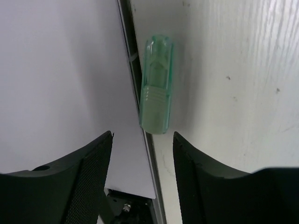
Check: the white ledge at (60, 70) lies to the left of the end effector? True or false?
true
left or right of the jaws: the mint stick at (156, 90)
right
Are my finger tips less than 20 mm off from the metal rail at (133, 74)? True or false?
false
